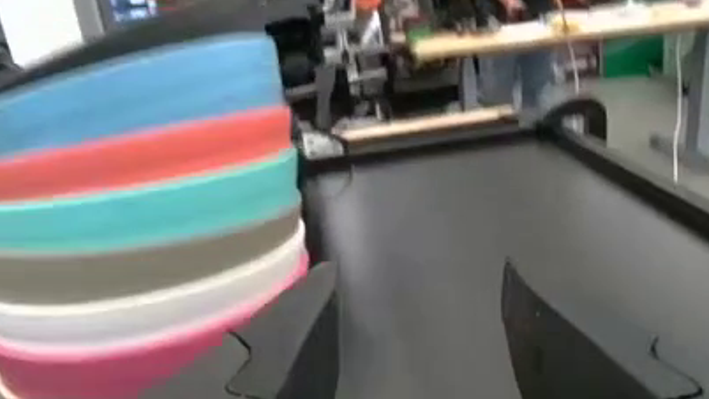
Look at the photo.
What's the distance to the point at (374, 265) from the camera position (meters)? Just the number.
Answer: 0.49
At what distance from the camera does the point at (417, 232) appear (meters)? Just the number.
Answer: 0.54
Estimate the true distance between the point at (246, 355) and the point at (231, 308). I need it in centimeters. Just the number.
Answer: 16
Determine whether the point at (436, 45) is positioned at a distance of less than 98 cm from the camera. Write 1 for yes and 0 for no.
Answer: 0
